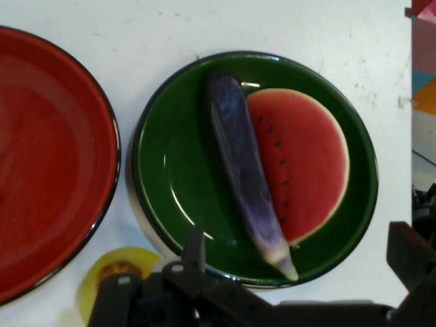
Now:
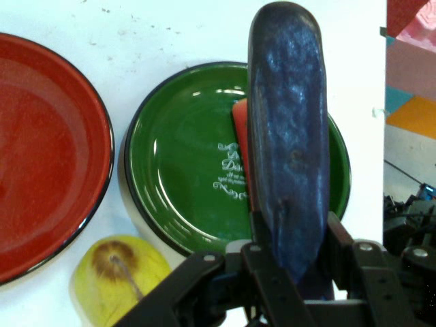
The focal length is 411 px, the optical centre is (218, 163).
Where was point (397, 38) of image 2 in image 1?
[418, 17]
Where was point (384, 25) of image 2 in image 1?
[409, 6]
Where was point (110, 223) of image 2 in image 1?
[118, 232]
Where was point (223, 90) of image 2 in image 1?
[237, 83]
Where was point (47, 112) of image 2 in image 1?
[48, 111]
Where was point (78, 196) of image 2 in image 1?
[83, 203]
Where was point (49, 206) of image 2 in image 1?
[53, 214]
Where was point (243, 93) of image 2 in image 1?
[258, 85]
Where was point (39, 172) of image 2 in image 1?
[42, 176]
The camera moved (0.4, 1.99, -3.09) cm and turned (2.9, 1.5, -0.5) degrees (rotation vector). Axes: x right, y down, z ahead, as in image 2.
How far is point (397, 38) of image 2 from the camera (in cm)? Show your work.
Same point in image 1: (418, 17)
Lens distortion: small
Without the rotation = (418, 17) rotated by (-2.9, -1.5, 0.5) degrees = (403, 43)
Disparity in x = 403 - 397 = 6 px, too small to triangulate
Estimated depth ≈ 86.8 cm
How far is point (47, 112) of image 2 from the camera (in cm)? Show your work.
Same point in image 1: (48, 111)
Lens distortion: small
Without the rotation = (48, 111) rotated by (-2.9, -1.5, 0.5) degrees = (37, 130)
Disparity in y = 130 - 112 = 18 px
Pixels from centre = 130 - 163 = -33 px
Depth = (focal length × move down - pixels from centre × move ahead) / disparity = (411 × 1.99 - (-33) × (-3.09)) / 18 = (817.89 - 101.97) / 18 = 715.92 / 18 = 39.8 cm
